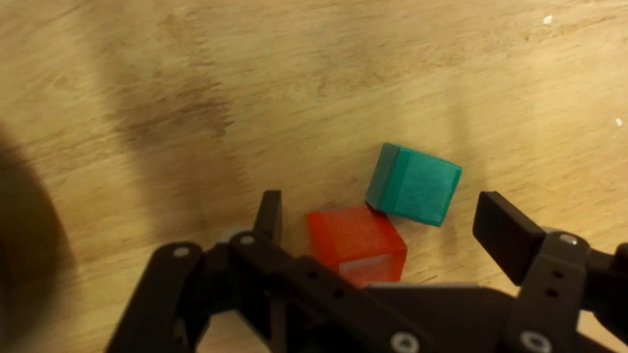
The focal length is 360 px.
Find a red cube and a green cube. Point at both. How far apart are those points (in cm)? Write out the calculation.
Red cube: at (358, 245), depth: about 16.5 cm
Green cube: at (415, 178), depth: about 17.4 cm
Offset in the image plane: about 4.2 cm
Depth offset = 17.4 - 16.5 = 0.9 cm
Straight-line distance = sqrt(offset in the image plane^2 + depth offset^2) = sqrt(4.2^2 + 0.9^2) = 4.3 cm
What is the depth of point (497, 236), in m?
0.143
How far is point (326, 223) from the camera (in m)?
0.182
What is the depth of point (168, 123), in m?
0.182
